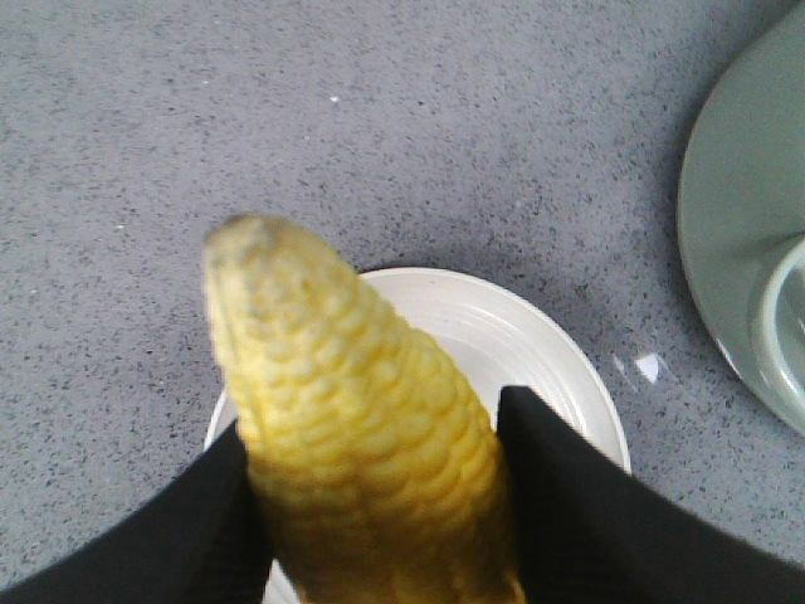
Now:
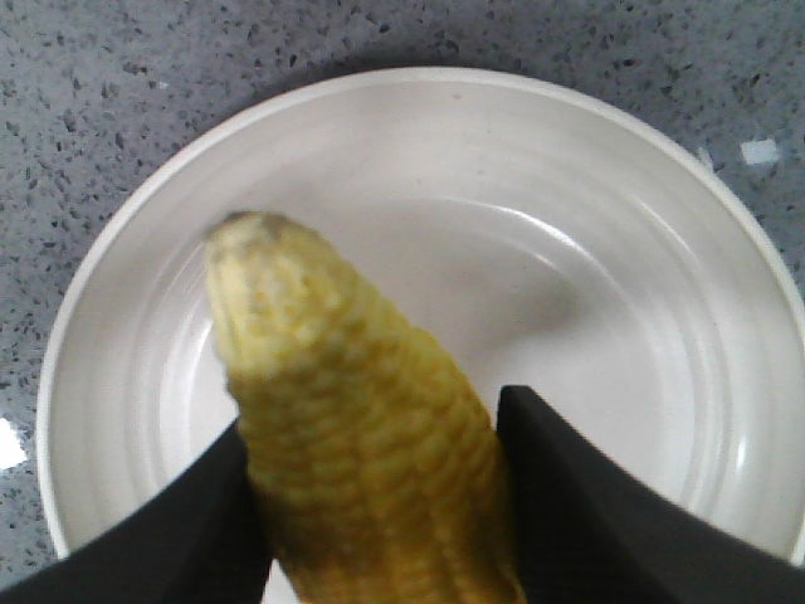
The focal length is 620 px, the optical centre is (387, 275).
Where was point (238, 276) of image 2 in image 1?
moved
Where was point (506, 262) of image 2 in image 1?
[459, 371]
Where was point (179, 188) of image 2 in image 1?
hidden
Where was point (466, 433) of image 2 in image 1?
moved
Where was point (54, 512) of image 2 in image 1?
hidden
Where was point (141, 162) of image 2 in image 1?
hidden
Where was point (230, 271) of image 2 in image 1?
moved
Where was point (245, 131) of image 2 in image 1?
hidden
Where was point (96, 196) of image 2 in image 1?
hidden
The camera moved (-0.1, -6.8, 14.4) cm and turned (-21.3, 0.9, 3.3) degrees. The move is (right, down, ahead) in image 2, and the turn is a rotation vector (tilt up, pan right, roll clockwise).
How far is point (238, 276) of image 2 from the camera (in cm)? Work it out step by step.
In image 1: it moved, so can't triangulate
Estimated depth ≈ 8.8 cm
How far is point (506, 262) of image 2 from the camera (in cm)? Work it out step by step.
In image 1: (459, 371)
Lens distortion: small
Without the rotation = (459, 371) rotated by (21.3, -0.9, -3.3) degrees = (449, 134)
Disparity in y = 134 - 262 = -128 px
Pixels from centre = 134 - 275 = -141 px
Depth = (focal length * move down - pixels from centre * move ahead) / disparity = (620 * (-6.8) - (-141) * 14.4) / (-128) = (-4216 - (-2030.4)) / (-128) = -2185.6 / (-128) = 17.1 cm
